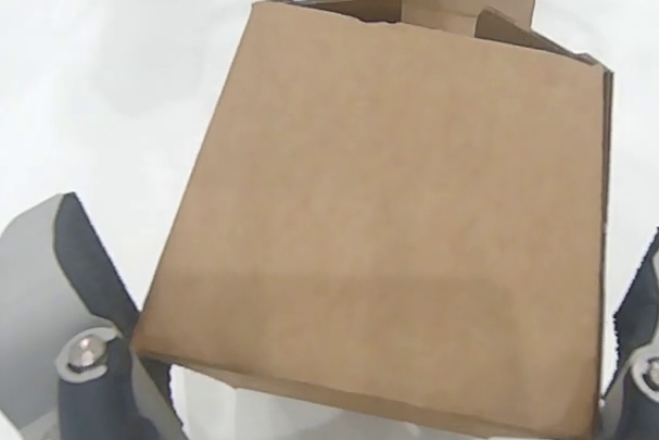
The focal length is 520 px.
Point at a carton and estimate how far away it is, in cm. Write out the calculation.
Position in the image: (390, 226)
Endpoints: (201, 147), (602, 228)
Size in pixels = sqrt((602 - 201)^2 + (228 - 147)^2) = 409 px
Physical size ≈ 7.9 cm
Depth = focal length * physical size / size in pixels = 520 * 7.9 / 409 = 10.0 cm
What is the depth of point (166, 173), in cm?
18.9
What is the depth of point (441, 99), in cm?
10.6
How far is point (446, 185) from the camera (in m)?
0.099
